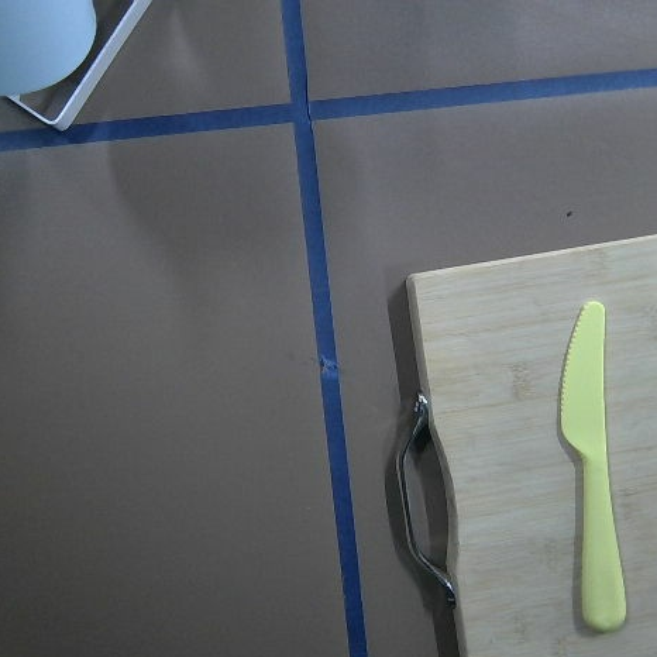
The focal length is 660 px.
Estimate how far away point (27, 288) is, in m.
0.34
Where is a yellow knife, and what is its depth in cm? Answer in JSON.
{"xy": [592, 478], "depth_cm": 34.6}
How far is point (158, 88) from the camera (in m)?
0.34
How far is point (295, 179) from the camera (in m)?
0.34
